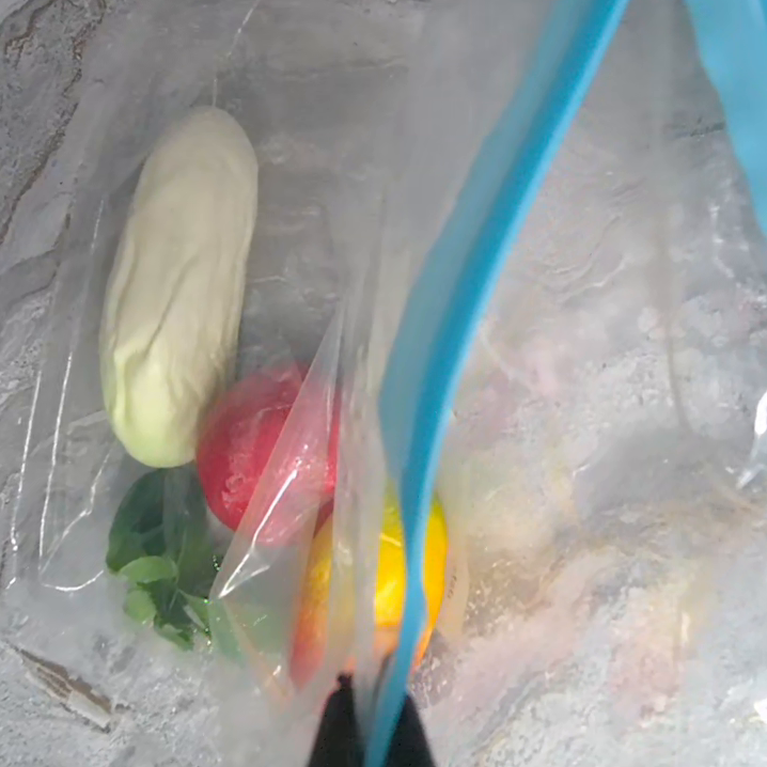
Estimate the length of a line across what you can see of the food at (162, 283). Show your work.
Physical size: about 4.8 cm
Endpoints: (110, 276), (242, 296)
Size in the image = sqrt((242 - 110)^2 + (296 - 276)^2) = 134 px
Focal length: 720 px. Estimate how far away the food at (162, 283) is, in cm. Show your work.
Depth = focal length * physical size / size in the image = 720 * 4.8 / 134 = 25.8 cm
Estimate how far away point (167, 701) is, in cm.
28.7
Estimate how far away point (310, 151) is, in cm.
30.3
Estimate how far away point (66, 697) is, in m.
0.293
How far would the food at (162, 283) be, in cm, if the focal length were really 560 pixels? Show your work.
Depth = focal length * physical size / size in the image = 560 * 4.8 / 134 = 20.1 cm
